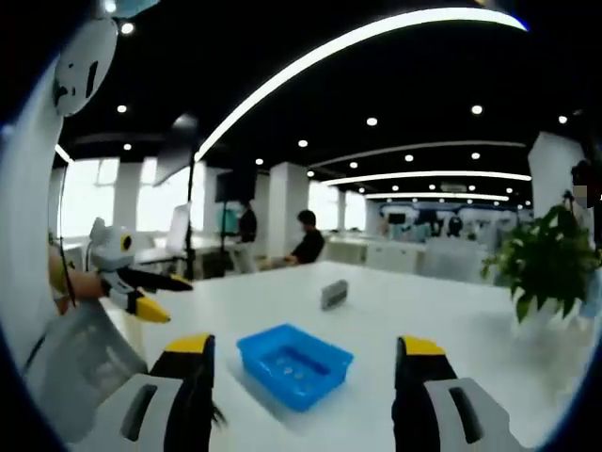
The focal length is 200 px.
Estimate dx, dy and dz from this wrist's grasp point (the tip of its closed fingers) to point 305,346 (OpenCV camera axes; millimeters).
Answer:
(-1, 137, 217)

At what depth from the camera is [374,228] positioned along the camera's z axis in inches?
209.43

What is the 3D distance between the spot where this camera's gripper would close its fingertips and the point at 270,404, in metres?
0.205

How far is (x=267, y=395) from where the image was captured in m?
0.235

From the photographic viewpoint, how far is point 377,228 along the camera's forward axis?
5294mm

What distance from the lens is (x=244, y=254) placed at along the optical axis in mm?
2540

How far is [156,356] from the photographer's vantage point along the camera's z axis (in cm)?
26.4

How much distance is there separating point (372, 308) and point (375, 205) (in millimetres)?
5301

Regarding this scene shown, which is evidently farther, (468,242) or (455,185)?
(455,185)

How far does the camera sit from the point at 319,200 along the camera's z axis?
5.302m

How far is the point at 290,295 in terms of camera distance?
0.704 m

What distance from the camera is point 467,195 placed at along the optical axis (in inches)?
145.53

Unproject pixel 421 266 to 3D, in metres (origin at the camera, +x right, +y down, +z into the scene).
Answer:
(1.671, 0.353, 2.464)

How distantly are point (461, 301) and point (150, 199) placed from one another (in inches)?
177.43

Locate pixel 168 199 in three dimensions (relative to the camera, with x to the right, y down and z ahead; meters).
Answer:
(-2.722, -0.845, 3.302)

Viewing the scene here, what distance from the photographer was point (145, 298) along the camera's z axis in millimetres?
198

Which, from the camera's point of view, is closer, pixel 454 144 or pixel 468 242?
pixel 468 242

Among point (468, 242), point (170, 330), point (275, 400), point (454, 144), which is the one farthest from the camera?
point (454, 144)

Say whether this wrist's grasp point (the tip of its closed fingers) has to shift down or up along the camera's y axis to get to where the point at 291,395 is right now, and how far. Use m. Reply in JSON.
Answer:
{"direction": "down", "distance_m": 0.143}

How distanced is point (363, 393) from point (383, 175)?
195.16 inches

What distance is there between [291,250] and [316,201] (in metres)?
1.685

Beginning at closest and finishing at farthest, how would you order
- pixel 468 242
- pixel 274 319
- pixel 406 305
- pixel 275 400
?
pixel 275 400 < pixel 274 319 < pixel 406 305 < pixel 468 242

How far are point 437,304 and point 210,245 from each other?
7.192 ft

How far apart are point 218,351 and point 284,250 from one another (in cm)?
389.7

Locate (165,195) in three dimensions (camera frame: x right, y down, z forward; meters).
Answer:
(-2.786, -0.918, 3.236)

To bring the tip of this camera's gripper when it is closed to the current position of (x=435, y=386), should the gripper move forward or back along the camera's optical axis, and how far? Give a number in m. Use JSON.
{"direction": "back", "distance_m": 0.061}

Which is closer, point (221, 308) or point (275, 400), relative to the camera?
point (275, 400)
